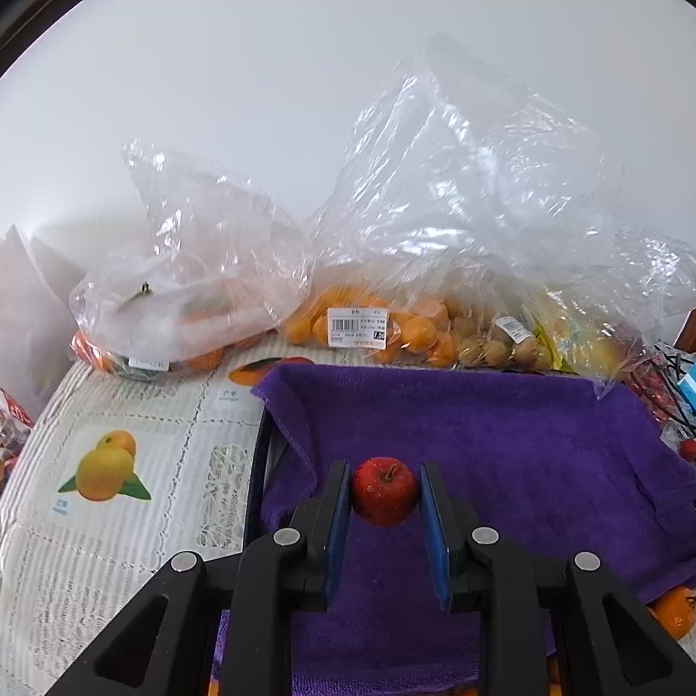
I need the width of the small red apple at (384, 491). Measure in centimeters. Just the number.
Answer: 2.4
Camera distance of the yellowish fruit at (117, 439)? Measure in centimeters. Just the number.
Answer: 20.2
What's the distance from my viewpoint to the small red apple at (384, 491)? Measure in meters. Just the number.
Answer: 0.107
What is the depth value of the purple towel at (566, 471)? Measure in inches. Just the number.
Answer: 9.5
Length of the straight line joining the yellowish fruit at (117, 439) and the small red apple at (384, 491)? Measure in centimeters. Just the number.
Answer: 22.8
